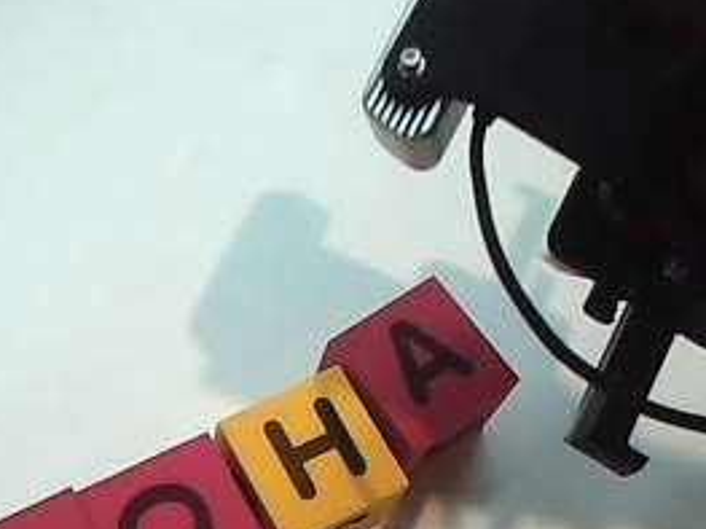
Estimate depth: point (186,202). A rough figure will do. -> 52 cm
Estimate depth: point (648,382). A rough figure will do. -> 33 cm
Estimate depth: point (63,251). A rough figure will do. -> 50 cm
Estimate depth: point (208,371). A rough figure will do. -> 48 cm
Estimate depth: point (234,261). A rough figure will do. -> 51 cm
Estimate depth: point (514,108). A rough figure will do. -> 33 cm
